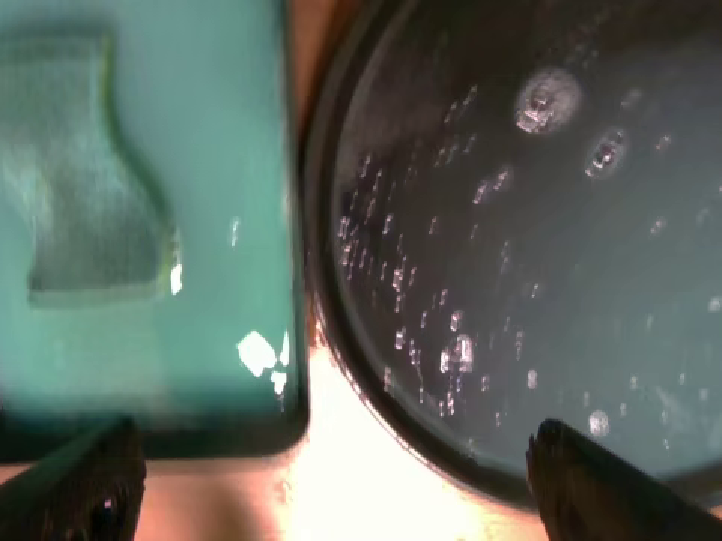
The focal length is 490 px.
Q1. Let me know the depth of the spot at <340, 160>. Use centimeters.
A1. 23.2

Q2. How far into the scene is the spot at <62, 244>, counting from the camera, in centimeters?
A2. 23.4

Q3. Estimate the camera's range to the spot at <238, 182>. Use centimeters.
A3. 24.3

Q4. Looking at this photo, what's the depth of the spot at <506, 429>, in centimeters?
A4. 28.4

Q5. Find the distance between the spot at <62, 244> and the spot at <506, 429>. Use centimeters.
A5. 25.9

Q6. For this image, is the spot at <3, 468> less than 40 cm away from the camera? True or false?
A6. True

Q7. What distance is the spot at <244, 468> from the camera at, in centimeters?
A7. 28.5

